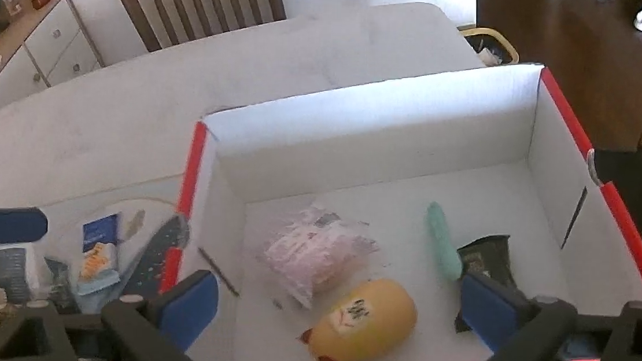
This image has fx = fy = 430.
### Tell me how long the yellow toy is, end to end.
75 mm

### Which has more distance from the camera: the red box or the yellow toy?
the yellow toy

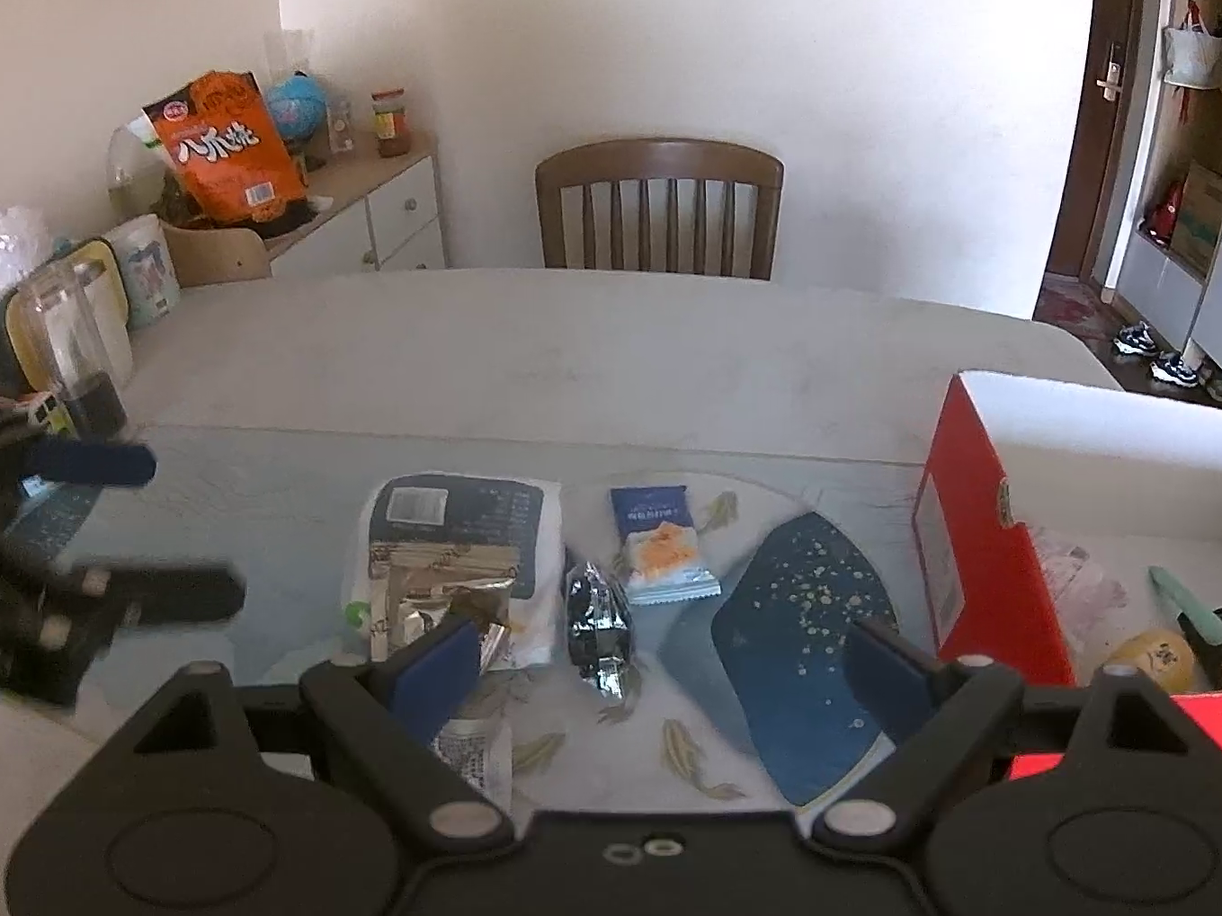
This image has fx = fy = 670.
### Tell me how long the small black foil wrapper is, end to end.
61 mm

### Which has more distance from the camera: the red box or the blue-and-orange packet at [663, 545]?
the blue-and-orange packet

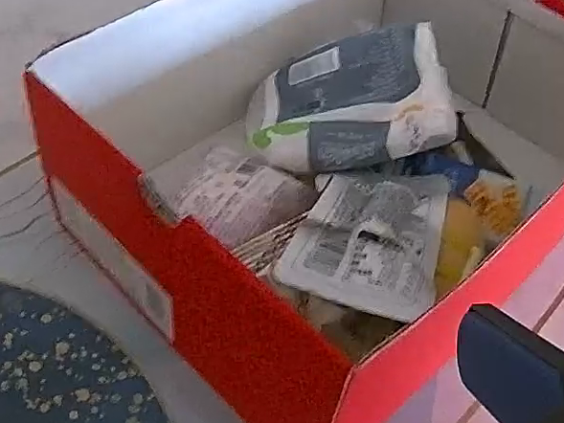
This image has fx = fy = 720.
### Which has more distance from the camera: the grey-and-white pack or the red cardboard box?
the grey-and-white pack

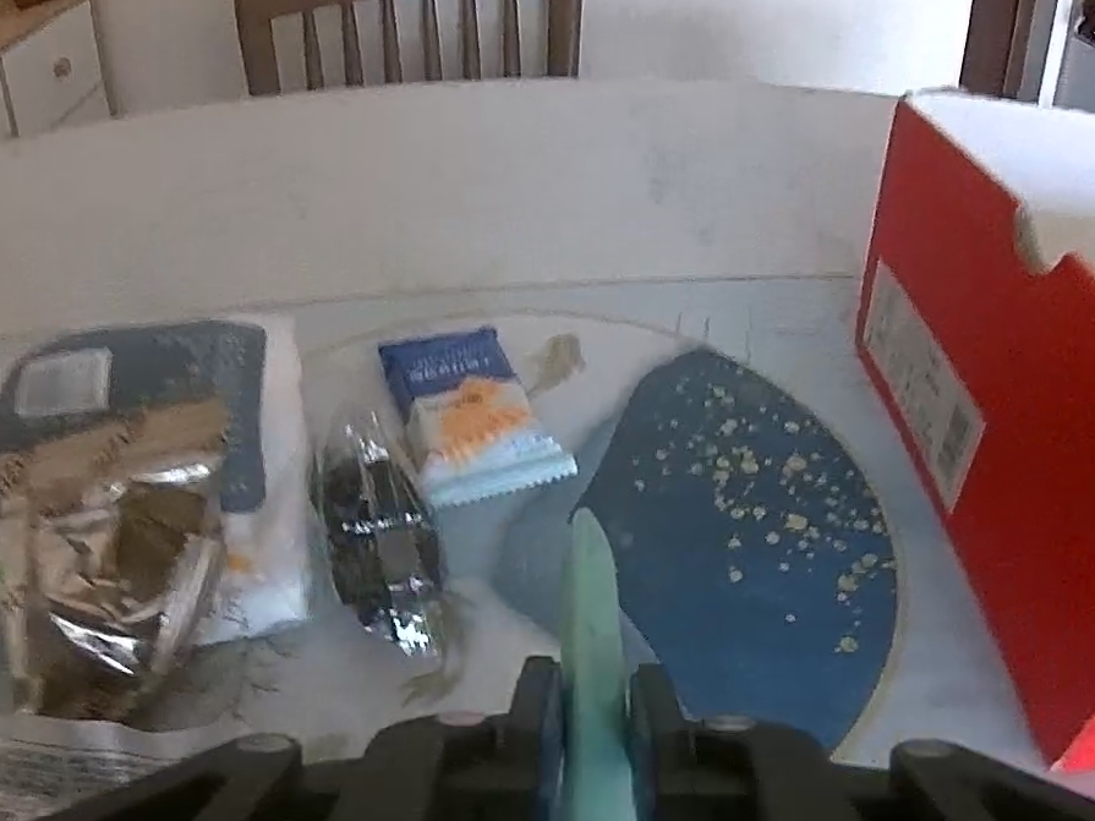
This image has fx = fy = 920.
### Which has more distance from the camera: the silver foil pouch or the blue-and-white snack packet?
the blue-and-white snack packet

